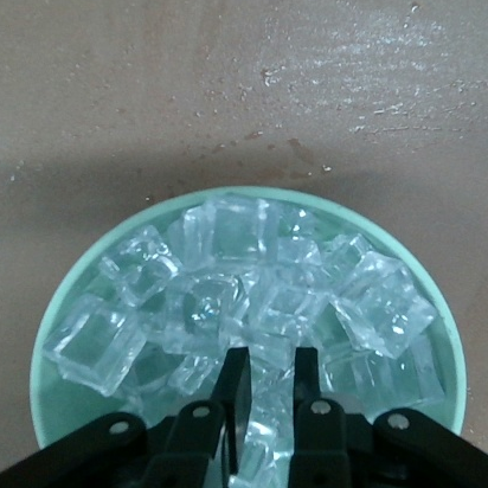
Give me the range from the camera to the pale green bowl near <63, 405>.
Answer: 0.145 meters
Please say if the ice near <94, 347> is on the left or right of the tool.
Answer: left
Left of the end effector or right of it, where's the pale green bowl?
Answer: left
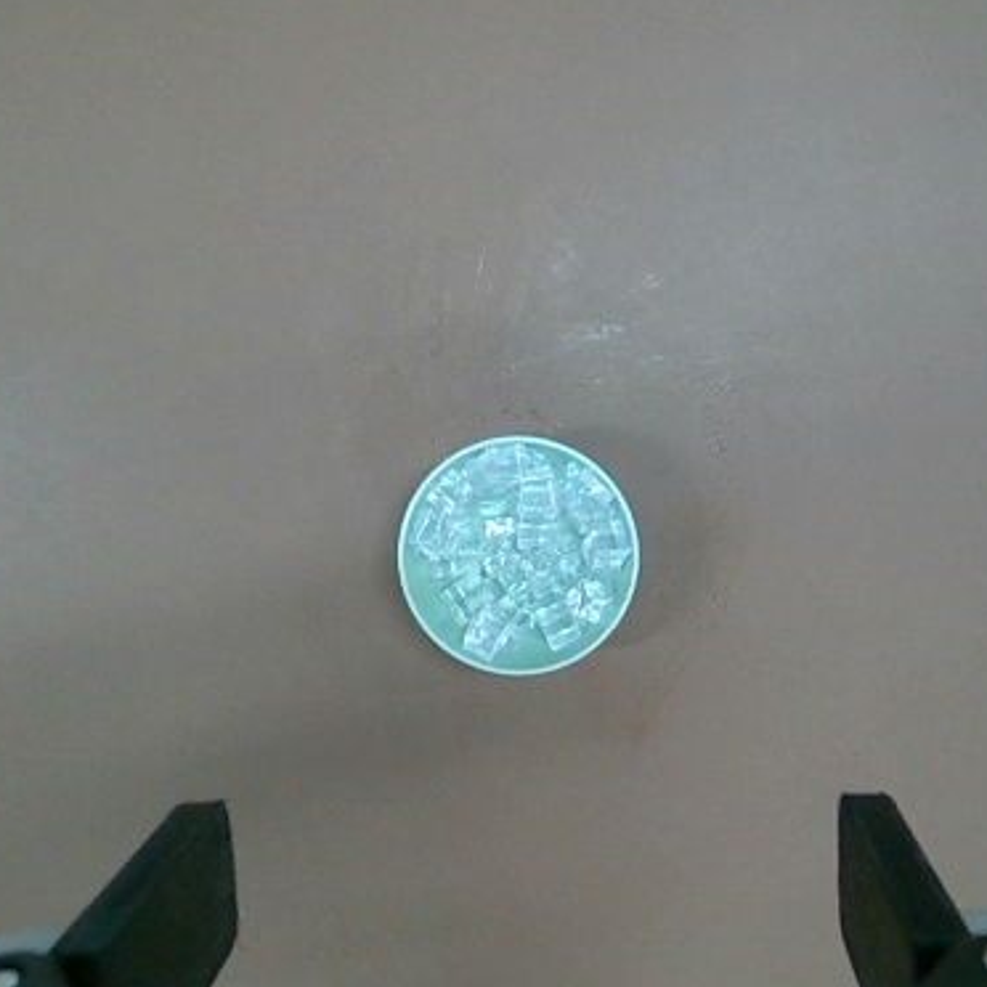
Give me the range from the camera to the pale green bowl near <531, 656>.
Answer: 0.581 meters
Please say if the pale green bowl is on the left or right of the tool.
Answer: left
